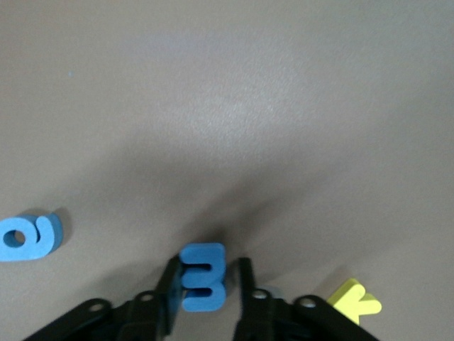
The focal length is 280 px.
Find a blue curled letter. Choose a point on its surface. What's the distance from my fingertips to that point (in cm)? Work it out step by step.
Where the fingertips would meet: pixel (210, 271), depth ≈ 16.4 cm
Blue curled letter: pixel (27, 237), depth ≈ 14.4 cm
Forward = object depth - fingertip depth = 14.4 - 16.4 = -2.0 cm
Right of the fingertips ≈ -9.6 cm
Down from the fingertips ≈ -2.5 cm
Total distance = sqrt(forward^2 + right^2 + down^2) = sqrt((-2.0)^2 + (-9.6)^2 + (-2.5)^2) = 10.1 cm
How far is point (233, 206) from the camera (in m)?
0.15
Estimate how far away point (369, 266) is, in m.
0.16
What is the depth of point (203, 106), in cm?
14.8
